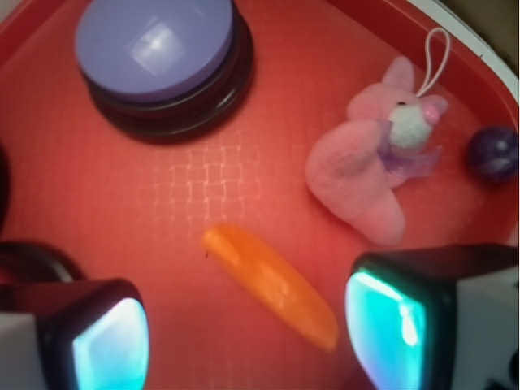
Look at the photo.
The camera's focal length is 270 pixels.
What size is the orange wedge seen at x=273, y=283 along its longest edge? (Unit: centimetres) About 5.9 centimetres.
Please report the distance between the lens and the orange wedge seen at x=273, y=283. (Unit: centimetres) About 10.1 centimetres.
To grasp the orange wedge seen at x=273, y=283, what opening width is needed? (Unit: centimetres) About 2.0 centimetres.
